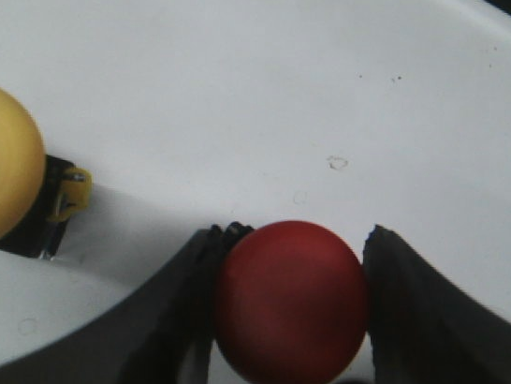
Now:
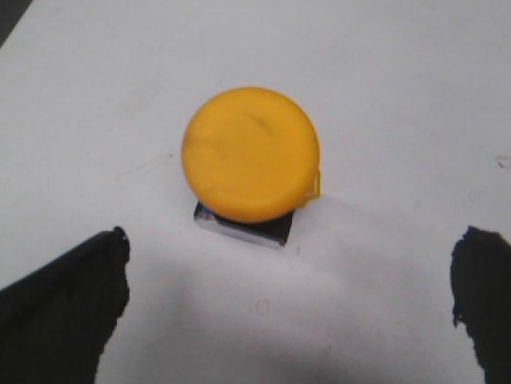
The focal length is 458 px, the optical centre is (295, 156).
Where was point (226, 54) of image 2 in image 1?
[13, 7]
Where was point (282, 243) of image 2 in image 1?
[44, 257]
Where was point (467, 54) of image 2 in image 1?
[313, 40]
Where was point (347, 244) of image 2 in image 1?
[146, 251]
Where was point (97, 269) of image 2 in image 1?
on the gripper
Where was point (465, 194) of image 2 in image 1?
[290, 196]
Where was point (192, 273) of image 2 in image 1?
out of view
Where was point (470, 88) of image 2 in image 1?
[311, 79]
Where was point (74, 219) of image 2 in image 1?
out of view
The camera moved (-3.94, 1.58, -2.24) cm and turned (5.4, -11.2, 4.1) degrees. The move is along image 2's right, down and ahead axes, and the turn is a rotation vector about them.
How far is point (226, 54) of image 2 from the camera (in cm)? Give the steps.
Same point in image 1: (13, 7)
Lens distortion: small
Corrected for the turn = (13, 7) rotated by (-5.4, 11.2, -4.1) degrees = (122, 80)
Parallax in x = 122 − 226 = -104 px
Pixels from centre = 122 − 295 = -173 px
Depth = (focal length × move right − pixels from centre × move ahead) ÷ parallax = (458 × (-3.94) − (-173) × (-2.24)) ÷ (-104) = (-1804.52 − 387.52) ÷ (-104) = -2192.04 ÷ (-104) = 21.1 cm
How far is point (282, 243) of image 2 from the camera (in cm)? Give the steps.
Same point in image 1: (44, 257)
Lens distortion: small
Corrected for the turn = (44, 257) rotated by (-5.4, 11.2, -4.1) degrees = (154, 307)
Parallax in x = 154 − 282 = -128 px
Pixels from centre = 154 − 295 = -141 px
Depth = (focal length × move right − pixels from centre × move ahead) ÷ parallax = (458 × (-3.94) − (-141) × (-2.24)) ÷ (-128) = (-1804.52 − 315.84) ÷ (-128) = -2120.36 ÷ (-128) = 16.6 cm
